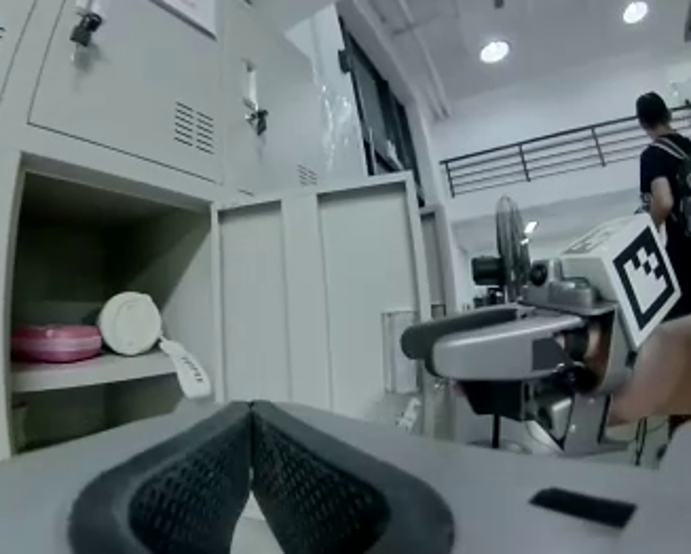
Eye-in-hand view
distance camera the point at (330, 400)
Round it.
Approximately 0.4 m.
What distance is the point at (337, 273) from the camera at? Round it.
Approximately 0.4 m.
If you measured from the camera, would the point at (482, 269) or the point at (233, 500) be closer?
The point at (233, 500).
